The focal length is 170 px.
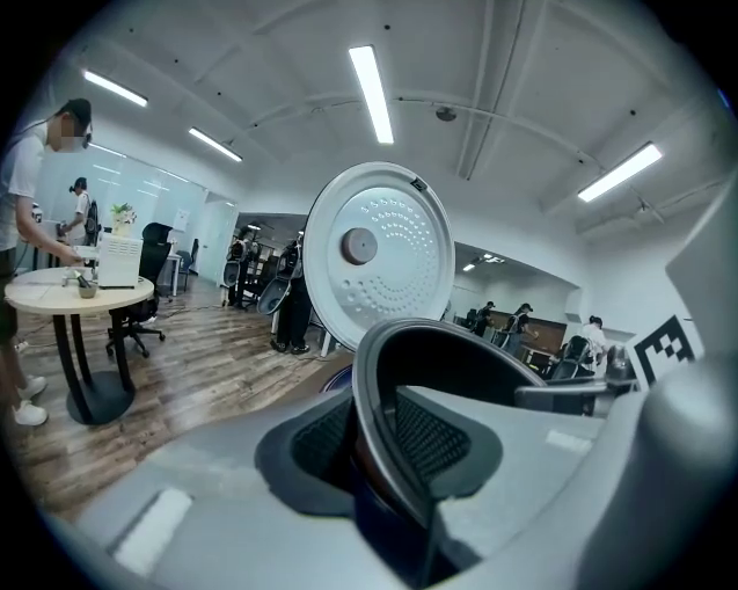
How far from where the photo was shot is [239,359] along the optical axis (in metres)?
1.471

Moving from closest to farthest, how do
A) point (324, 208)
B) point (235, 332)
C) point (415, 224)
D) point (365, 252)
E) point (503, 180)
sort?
point (324, 208) < point (365, 252) < point (415, 224) < point (235, 332) < point (503, 180)

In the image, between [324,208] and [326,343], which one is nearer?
[324,208]

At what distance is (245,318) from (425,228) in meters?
3.108

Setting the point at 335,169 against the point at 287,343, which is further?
the point at 335,169

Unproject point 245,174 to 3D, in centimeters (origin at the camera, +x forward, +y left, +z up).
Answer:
(366.4, 335.1, 327.3)

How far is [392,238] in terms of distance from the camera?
230 mm

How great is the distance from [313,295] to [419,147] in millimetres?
3442

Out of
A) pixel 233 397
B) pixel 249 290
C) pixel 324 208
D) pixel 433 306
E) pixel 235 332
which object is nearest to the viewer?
pixel 324 208

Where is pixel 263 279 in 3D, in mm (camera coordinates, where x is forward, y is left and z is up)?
(3135, 2057, 305)

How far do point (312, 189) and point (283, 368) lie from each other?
3.457 m

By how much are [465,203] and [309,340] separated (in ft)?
10.982

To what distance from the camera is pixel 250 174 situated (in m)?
3.802

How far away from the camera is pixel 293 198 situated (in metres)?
3.465

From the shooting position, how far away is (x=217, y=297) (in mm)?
2979

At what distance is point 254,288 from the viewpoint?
306.8cm

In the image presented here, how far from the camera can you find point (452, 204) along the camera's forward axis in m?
2.615

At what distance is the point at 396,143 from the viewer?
96.48 inches

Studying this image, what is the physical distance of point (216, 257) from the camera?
153.82 inches

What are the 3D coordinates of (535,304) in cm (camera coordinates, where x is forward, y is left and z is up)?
(341.7, -425.5, -19.9)

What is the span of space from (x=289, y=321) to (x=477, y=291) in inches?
213.30

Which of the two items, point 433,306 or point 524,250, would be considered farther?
point 524,250

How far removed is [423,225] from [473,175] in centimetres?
335.7
